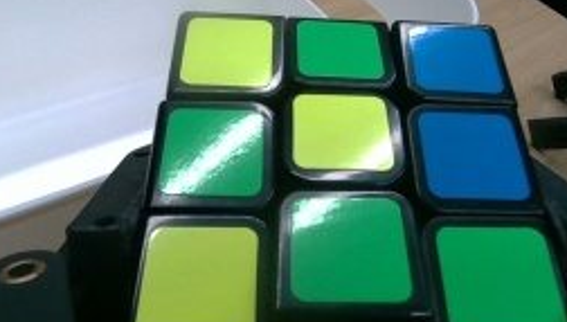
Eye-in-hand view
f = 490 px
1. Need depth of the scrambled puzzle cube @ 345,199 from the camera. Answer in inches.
2.9 in
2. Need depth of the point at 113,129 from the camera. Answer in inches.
11.8 in
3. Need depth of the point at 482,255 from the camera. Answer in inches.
2.8 in
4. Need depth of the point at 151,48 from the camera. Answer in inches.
12.4 in
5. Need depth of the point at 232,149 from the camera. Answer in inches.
3.1 in
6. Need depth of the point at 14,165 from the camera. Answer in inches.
10.6 in
